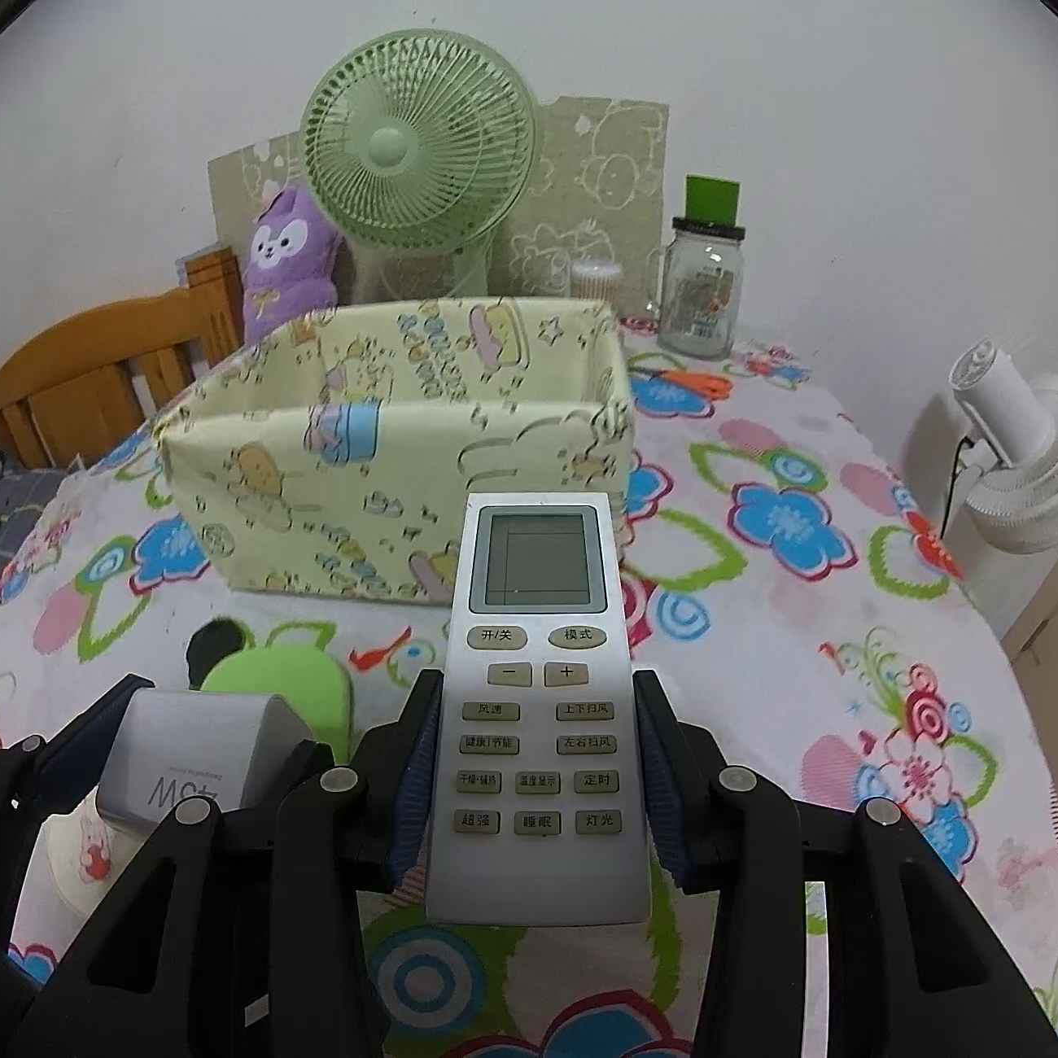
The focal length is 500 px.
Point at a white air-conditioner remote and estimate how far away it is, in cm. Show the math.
Pixel: (536, 708)
Opposite edges: (442, 709), (634, 709)
Apparent span = 634 - 442 = 192 px
True span: about 4.2 cm
Distance = focal length * true span / apparent span = 500 * 4.2 / 192 = 10.9 cm
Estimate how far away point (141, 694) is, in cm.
10.9
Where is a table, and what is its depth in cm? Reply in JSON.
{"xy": [827, 618], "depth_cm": 21.4}
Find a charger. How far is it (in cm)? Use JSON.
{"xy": [192, 772], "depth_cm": 9.2}
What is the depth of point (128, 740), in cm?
9.8
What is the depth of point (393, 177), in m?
0.299
